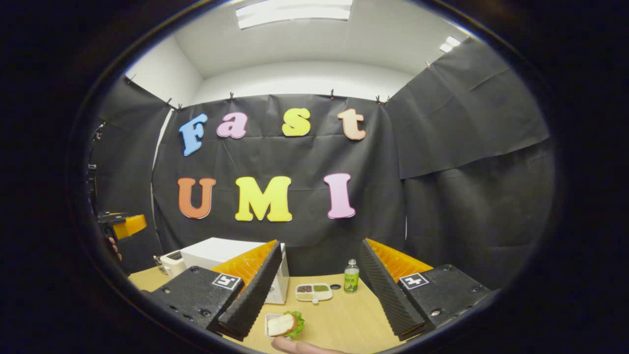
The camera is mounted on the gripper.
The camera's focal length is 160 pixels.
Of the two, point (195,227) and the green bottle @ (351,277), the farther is point (195,227).
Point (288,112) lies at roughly 1.00 m from the camera.
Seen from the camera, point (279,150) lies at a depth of 0.95 m.
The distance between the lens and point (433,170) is 0.67 m.
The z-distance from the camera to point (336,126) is 1.02 m.
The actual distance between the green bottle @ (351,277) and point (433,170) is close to 0.72 m.
